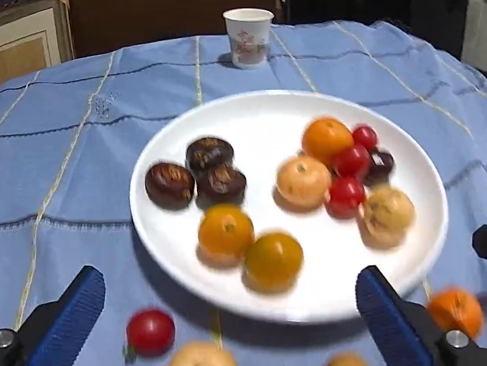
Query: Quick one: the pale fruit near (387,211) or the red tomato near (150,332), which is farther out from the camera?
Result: the pale fruit
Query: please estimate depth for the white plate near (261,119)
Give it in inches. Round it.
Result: 14 in
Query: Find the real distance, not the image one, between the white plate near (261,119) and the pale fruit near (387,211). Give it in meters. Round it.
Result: 0.18 m
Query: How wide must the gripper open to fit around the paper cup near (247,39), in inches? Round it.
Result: 2 in
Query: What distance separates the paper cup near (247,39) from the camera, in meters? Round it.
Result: 0.45 m
